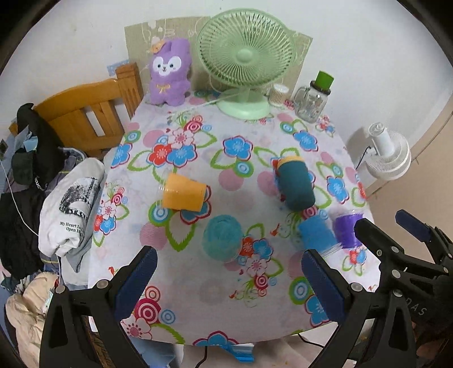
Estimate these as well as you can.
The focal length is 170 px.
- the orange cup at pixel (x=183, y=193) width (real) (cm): 7.3
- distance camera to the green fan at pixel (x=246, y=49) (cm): 25.4
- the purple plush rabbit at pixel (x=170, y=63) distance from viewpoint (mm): 372
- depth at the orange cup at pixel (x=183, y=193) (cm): 29.1
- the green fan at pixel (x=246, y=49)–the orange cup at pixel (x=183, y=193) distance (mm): 314
